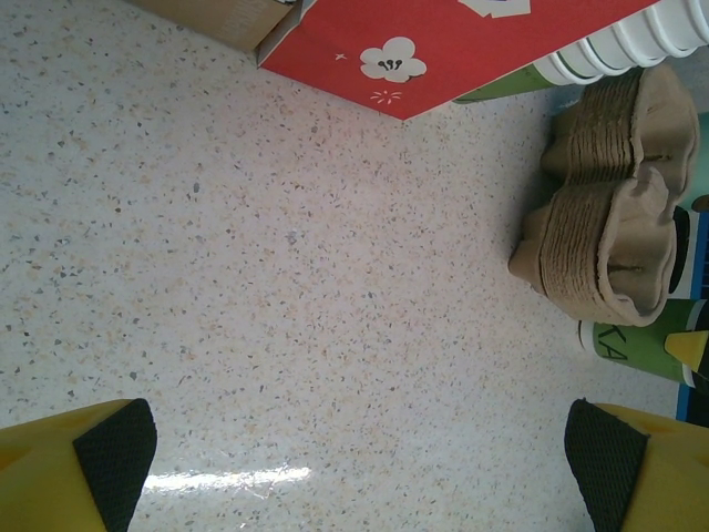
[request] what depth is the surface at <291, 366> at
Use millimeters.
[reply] 275
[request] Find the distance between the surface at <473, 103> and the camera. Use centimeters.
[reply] 35.8
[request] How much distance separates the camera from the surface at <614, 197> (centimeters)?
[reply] 31.0
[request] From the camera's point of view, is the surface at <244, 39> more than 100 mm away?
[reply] yes
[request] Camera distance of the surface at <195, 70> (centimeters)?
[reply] 23.5
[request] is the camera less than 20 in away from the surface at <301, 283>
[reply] yes
